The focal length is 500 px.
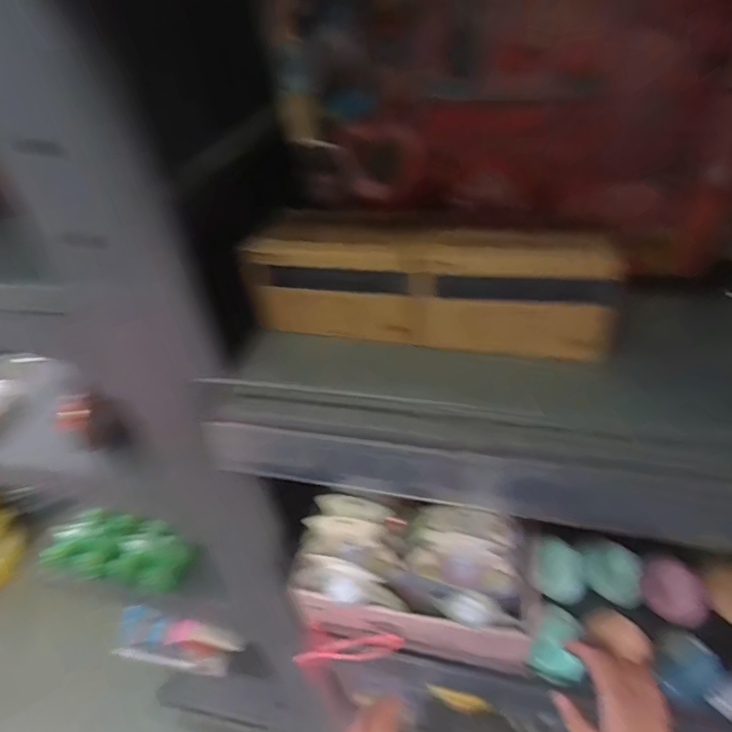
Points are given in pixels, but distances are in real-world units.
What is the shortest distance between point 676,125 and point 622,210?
0.078m

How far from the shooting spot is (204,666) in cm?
94.5

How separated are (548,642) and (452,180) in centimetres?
52.0

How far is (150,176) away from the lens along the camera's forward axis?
0.573m

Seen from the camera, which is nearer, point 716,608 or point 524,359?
point 524,359

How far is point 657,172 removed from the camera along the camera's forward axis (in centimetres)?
41.9

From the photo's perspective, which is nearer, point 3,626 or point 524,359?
point 524,359

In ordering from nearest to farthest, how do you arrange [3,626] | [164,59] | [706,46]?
[706,46]
[164,59]
[3,626]

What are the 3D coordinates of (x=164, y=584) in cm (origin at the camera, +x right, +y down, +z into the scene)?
(-31.2, 33.8, 76.7)

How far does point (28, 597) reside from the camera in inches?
63.57

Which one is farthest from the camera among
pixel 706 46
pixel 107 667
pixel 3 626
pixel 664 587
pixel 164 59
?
pixel 3 626

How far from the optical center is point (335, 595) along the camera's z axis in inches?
21.53

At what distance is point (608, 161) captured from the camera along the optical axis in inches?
17.03

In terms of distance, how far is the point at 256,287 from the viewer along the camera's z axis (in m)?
0.443

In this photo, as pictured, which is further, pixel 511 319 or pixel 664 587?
pixel 664 587

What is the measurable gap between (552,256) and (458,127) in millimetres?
165

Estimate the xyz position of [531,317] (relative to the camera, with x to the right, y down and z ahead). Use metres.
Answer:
(0.129, -0.037, 0.385)

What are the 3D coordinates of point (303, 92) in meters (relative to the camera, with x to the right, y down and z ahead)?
(-0.054, -0.239, 0.433)

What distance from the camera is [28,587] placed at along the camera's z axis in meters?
1.628

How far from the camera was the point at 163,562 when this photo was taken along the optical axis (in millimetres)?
761

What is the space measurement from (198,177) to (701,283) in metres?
0.536

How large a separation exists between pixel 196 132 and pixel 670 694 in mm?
809

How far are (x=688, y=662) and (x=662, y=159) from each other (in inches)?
19.97
